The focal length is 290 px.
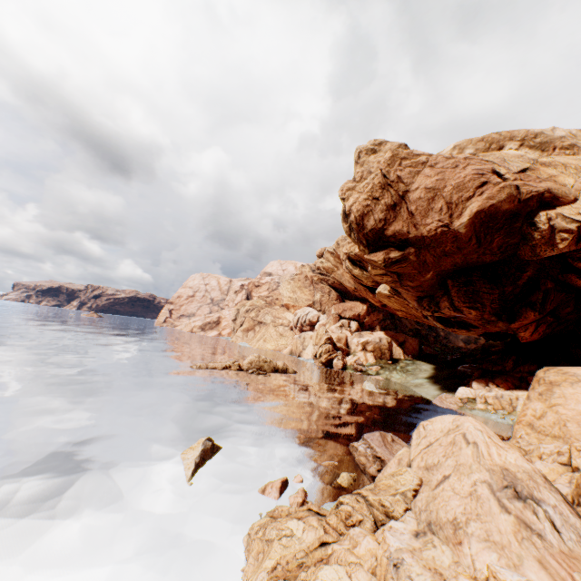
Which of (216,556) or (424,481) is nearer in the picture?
(424,481)

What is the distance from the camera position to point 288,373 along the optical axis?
157 ft

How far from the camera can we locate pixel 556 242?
31.0 meters

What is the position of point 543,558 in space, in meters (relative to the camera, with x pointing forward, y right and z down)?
(5.54, 4.82, 5.12)

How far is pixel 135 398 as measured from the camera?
82.4 ft

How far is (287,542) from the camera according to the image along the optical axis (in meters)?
8.30

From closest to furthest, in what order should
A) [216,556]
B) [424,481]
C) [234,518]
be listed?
1. [424,481]
2. [216,556]
3. [234,518]

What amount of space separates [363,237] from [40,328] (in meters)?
70.6

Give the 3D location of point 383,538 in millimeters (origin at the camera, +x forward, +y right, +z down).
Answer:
(7078, 2267, 6050)

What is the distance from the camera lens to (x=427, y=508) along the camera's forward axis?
7.41m

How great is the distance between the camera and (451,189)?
108ft

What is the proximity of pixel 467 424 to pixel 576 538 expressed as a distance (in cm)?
281

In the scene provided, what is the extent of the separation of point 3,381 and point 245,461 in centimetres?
2367

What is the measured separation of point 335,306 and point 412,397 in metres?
36.6

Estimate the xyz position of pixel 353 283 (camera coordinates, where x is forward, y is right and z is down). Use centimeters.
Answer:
(7550, 1640, -177)

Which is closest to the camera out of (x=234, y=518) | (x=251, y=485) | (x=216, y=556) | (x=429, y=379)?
(x=216, y=556)

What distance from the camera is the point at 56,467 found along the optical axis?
1370 centimetres

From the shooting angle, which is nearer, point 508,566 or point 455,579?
point 508,566

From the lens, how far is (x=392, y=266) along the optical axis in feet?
127

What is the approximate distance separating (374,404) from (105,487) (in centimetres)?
2901

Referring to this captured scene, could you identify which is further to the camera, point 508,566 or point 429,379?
point 429,379

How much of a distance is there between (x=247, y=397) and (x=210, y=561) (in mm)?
21065

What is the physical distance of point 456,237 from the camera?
108 feet
